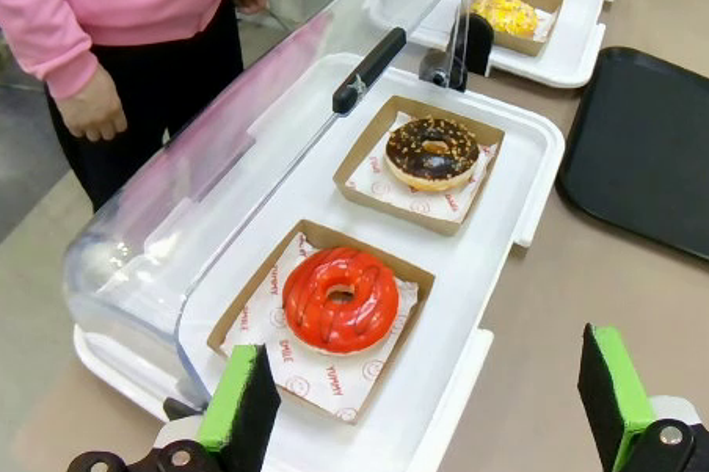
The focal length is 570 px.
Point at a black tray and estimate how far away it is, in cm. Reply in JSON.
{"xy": [667, 160], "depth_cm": 61.6}
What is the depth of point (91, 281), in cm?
30.4
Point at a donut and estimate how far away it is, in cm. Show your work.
Pixel: (339, 295)
Edge pixels: (283, 301), (399, 301)
Apparent size = 399 - 283 = 116 px
True size ≈ 9.3 cm
Depth = focal length × true size / apparent size = 570 × 9.3 / 116 = 45.7 cm
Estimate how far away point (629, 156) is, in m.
0.619
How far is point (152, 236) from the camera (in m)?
0.301
